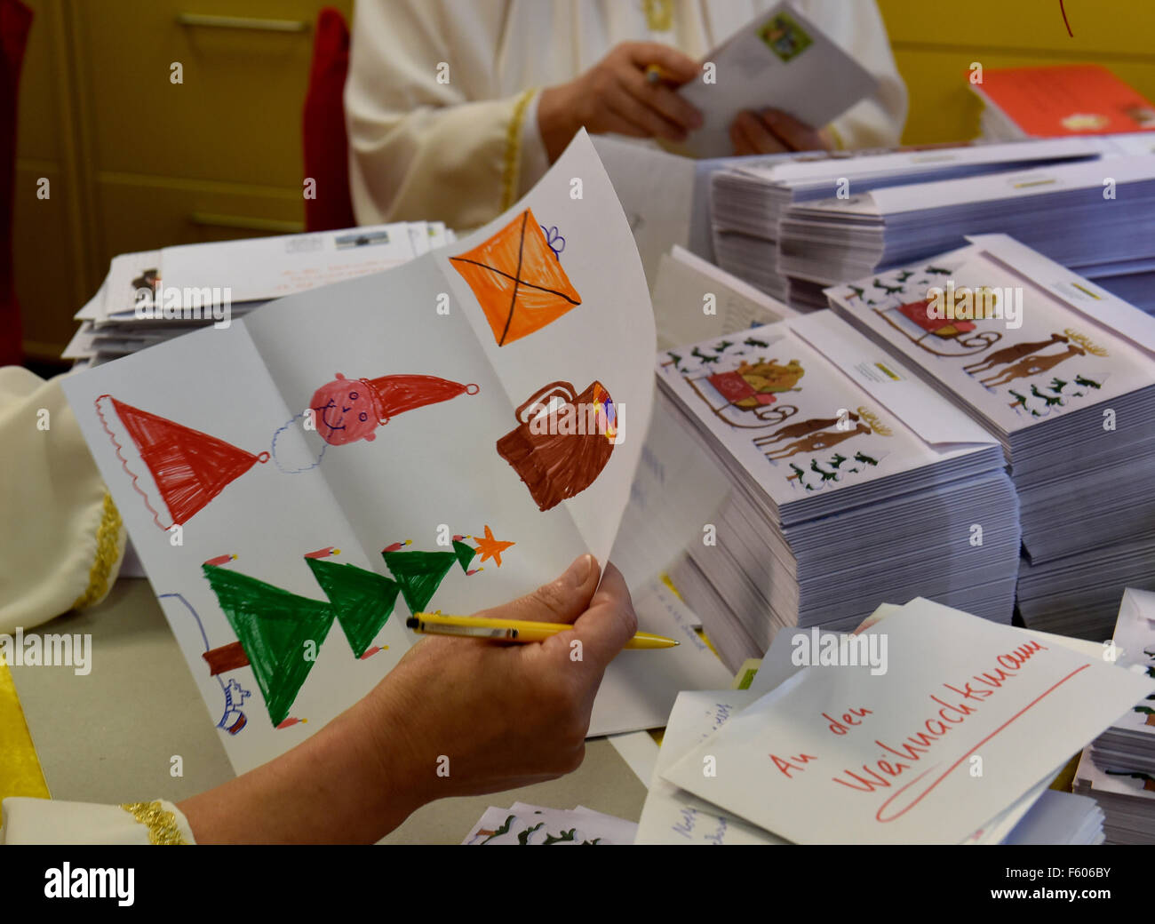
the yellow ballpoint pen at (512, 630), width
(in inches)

around 0.4 inches

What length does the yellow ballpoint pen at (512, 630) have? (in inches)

around 5.4 inches

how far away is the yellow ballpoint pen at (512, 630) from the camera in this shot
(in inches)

around 31.4 inches

